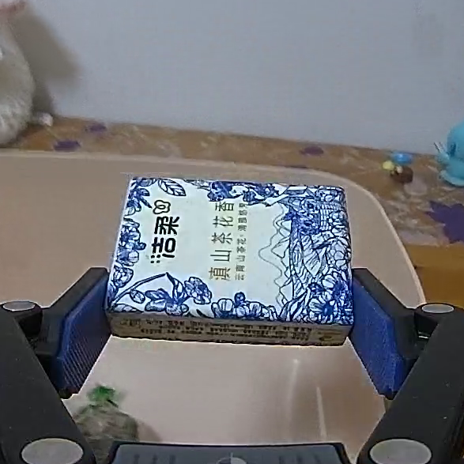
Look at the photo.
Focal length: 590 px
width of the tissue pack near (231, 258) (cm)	6
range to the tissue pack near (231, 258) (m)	0.13
